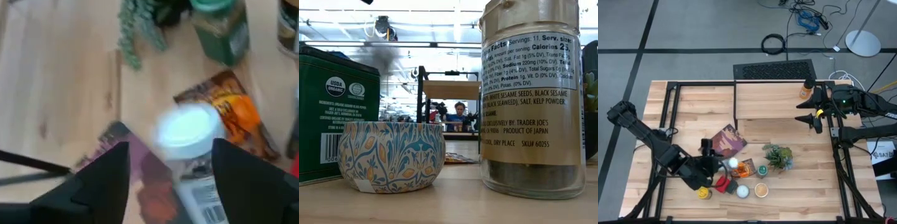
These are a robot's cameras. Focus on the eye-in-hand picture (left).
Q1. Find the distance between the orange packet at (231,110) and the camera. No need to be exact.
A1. Looks like 0.30 m.

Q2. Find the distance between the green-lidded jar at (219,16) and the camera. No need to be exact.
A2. Looks like 0.25 m.

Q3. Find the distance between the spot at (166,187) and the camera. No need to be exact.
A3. Looks like 0.30 m.

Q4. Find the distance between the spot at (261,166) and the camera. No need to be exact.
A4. Looks like 0.08 m.

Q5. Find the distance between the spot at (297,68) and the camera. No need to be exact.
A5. Looks like 0.29 m.

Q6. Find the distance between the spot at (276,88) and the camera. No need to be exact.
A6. Looks like 0.29 m.

